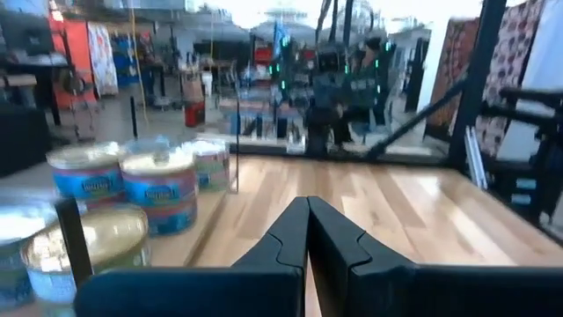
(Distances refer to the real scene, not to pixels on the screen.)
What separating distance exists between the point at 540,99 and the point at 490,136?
2.376m

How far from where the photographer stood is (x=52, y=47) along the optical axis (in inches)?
140.01

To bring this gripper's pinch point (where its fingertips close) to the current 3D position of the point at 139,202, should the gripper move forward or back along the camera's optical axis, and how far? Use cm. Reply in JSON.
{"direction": "forward", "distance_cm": 20.8}

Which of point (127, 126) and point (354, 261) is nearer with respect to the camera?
point (354, 261)

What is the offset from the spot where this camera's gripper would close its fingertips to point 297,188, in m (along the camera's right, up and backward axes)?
(0.020, -0.037, -0.483)

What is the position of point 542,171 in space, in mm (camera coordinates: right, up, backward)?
(643, -24, -700)

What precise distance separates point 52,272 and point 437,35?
13.934 feet

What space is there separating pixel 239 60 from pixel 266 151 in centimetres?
371.0

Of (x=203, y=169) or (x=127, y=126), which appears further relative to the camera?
(x=127, y=126)

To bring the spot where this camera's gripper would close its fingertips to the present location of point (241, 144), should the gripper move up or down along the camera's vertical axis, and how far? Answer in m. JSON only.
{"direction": "up", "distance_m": 0.068}

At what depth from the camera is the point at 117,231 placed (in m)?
0.235

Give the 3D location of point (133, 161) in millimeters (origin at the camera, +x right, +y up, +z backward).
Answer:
(-182, 0, -344)

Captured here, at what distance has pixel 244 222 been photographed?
0.461 meters

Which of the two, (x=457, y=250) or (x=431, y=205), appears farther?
(x=431, y=205)

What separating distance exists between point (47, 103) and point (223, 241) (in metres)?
4.355

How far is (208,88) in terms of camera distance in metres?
4.346

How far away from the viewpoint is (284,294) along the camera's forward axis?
0.036 meters

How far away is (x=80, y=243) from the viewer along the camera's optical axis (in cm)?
15.1

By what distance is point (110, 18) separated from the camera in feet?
13.466

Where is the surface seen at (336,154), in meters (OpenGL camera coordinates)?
(0.141, 0.019, -0.759)

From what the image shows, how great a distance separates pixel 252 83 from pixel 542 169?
2.138m

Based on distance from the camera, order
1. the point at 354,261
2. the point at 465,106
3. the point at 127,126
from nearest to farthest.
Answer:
the point at 354,261 < the point at 465,106 < the point at 127,126

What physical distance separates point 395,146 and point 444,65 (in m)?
3.271

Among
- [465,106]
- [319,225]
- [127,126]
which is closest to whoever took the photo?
[319,225]

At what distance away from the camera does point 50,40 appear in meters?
3.528

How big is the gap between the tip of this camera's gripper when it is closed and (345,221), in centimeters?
2.9

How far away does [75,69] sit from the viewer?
3.815 m
